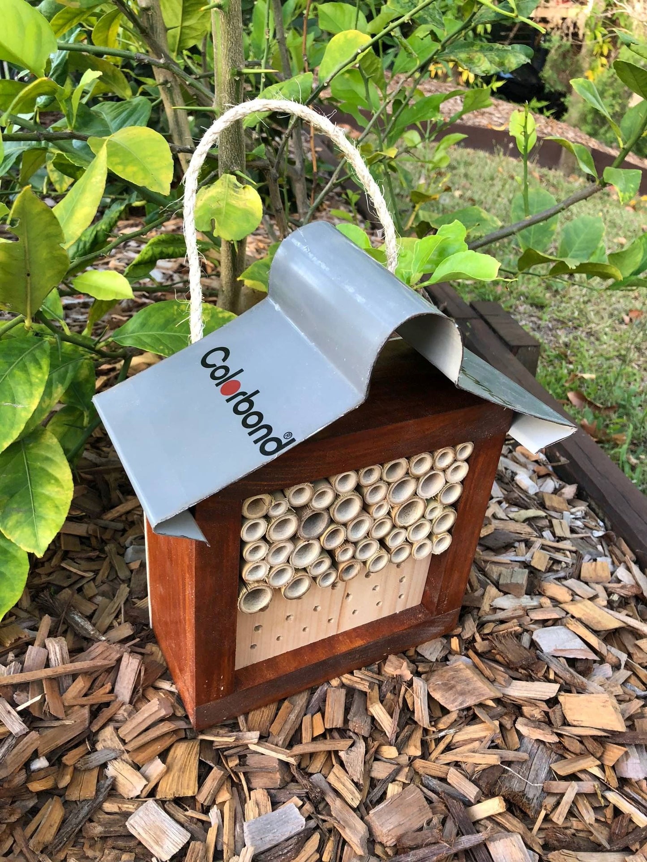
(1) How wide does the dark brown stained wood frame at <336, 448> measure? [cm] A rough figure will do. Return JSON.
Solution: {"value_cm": 17}
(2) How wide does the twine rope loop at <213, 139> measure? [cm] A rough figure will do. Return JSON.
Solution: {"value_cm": 13}
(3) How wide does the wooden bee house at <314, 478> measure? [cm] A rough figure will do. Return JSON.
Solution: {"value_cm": 23}
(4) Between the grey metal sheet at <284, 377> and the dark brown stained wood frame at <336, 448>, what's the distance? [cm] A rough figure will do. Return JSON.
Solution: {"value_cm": 5}
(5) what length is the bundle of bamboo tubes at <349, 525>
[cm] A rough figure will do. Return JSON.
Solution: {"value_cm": 15}
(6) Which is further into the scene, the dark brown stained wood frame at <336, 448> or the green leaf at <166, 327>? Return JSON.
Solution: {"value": "green leaf"}
